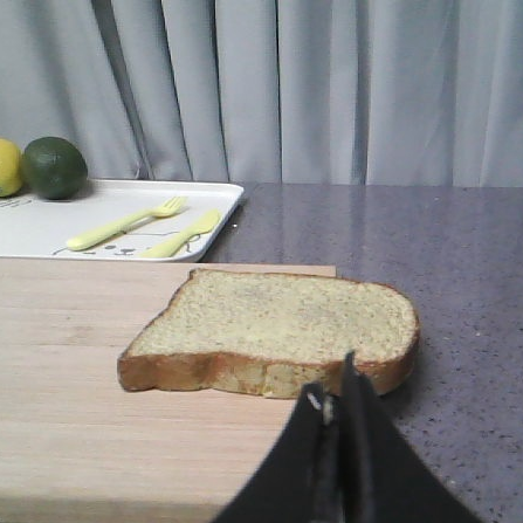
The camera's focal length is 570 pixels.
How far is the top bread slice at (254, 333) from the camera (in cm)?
29.2
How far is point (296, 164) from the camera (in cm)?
76.0
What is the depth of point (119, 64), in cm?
72.5
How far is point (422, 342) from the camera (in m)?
0.361
